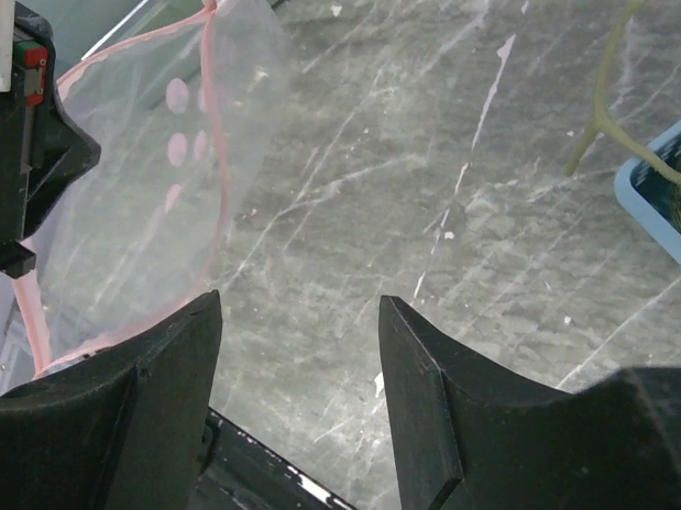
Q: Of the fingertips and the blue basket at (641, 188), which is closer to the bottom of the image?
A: The fingertips.
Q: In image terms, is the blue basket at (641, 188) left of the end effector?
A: No.
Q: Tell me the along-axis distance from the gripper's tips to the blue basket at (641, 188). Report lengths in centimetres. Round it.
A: 14cm forward.
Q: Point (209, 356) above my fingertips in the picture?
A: No.
